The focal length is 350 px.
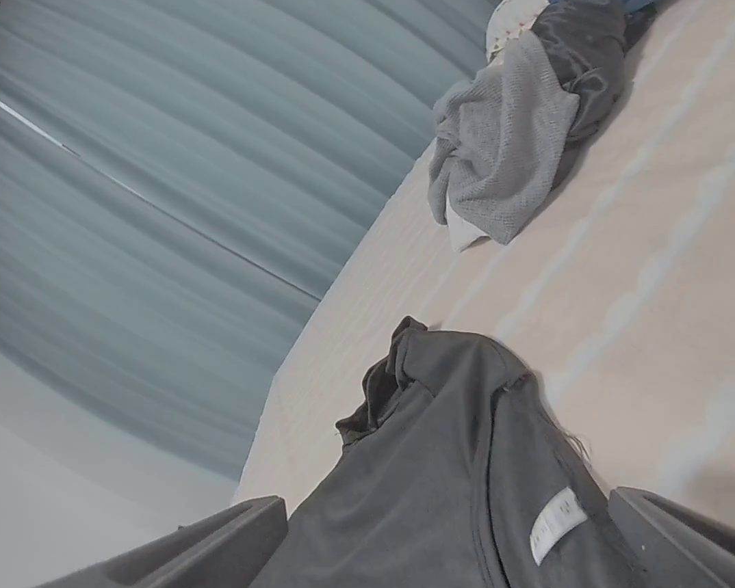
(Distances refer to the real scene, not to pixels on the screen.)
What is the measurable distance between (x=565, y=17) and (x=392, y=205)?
0.834 metres

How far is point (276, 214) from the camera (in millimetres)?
1566

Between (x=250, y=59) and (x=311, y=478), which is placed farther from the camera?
(x=250, y=59)

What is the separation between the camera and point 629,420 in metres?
0.119

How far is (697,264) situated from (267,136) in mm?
1565

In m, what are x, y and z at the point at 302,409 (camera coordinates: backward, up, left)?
(-0.700, -0.230, 0.137)

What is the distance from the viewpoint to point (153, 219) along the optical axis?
1586 mm

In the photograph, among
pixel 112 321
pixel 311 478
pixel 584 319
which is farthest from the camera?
pixel 112 321

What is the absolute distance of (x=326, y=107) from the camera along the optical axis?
1374mm

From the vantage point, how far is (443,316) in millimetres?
338

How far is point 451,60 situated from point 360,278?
1064mm

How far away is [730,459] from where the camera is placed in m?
0.072

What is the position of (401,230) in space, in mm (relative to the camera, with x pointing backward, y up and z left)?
(-746, 135, -69)

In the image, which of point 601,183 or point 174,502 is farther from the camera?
point 174,502

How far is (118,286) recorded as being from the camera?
173.0 centimetres

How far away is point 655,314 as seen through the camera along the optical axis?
0.131 m

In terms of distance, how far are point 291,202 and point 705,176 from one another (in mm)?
1536

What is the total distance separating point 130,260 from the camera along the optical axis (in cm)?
167.0

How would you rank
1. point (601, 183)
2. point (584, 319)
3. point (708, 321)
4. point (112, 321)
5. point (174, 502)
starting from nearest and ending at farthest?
1. point (708, 321)
2. point (584, 319)
3. point (601, 183)
4. point (112, 321)
5. point (174, 502)

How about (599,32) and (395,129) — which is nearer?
(599,32)

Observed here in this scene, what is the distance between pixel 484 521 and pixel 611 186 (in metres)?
0.231

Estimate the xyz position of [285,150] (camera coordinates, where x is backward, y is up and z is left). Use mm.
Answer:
(-1451, 598, 353)

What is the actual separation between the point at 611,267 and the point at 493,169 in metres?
0.141
